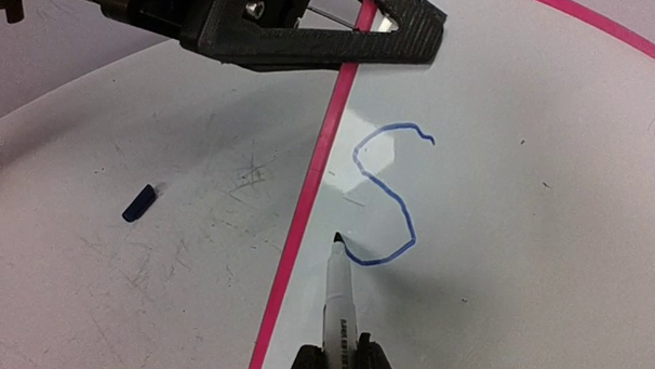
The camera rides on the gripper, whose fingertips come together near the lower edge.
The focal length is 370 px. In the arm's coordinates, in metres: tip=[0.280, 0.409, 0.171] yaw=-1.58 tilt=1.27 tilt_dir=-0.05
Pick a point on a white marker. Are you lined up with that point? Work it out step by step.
White marker: pixel (338, 307)
Going straight down, the gripper lands at: (345, 359)
Error right in the picture ≈ -0.002 m
Error up in the picture ≈ 0.017 m
Picture right, in the arm's axes = (cos(yaw), sin(yaw)) = (cos(-1.58), sin(-1.58)) = (-0.009, -1.000)
Picture up, in the arm's axes = (-sin(yaw), cos(yaw)) = (1.000, -0.009)
Move = error right × picture right + error up × picture up = -0.002 × (-0.009, -1.000) + 0.017 × (1.000, -0.009) = (0.017, 0.002) m
Target = tip + move = (0.280, 0.409) + (0.017, 0.002) = (0.297, 0.411) m
Distance to move = √(0.017² + 0.002²) = 0.017 m
Lined up (within 0.02 m)? 0.017 < 0.02, so yes
